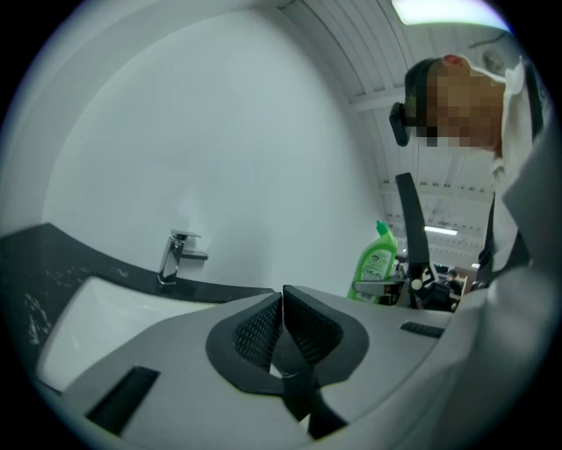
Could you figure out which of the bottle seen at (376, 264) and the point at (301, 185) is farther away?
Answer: point at (301, 185)
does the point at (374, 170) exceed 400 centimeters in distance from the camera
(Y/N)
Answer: N
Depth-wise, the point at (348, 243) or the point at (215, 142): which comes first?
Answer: point at (215, 142)
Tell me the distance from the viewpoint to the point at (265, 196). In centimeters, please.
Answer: 58.8
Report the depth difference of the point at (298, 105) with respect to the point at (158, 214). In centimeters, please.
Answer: 28.9
